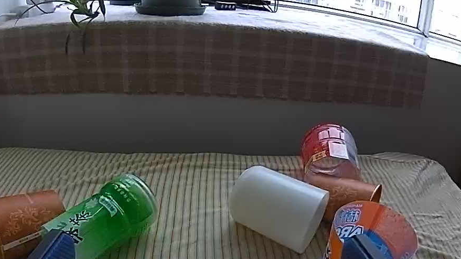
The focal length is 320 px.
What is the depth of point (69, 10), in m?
0.66
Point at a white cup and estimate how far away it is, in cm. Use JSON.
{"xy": [271, 203], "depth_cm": 32.5}
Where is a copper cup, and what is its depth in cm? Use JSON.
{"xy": [12, 219], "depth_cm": 26.6}
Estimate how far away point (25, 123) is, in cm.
57.0
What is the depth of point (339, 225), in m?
0.20
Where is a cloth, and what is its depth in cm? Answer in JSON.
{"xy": [248, 54], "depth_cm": 54.7}
